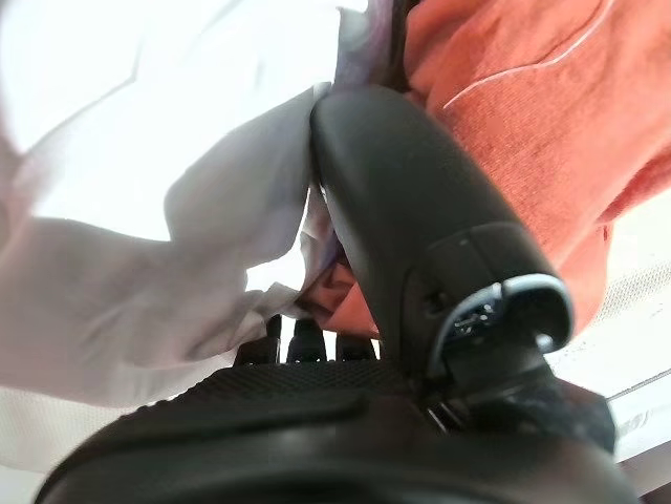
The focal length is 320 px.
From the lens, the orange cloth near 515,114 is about 4 in away.
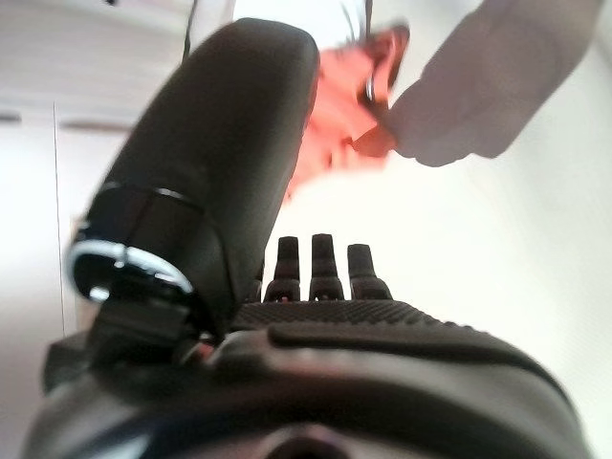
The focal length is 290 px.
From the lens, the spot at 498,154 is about 10 in away.
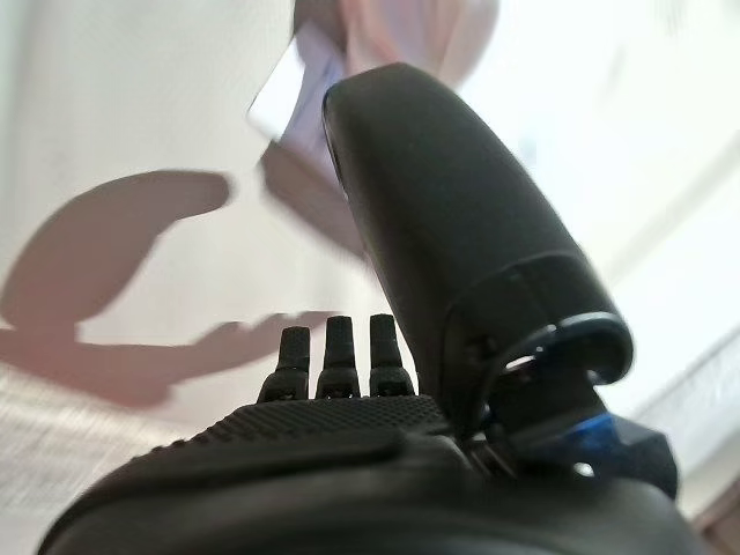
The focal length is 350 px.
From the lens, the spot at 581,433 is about 2 in away.
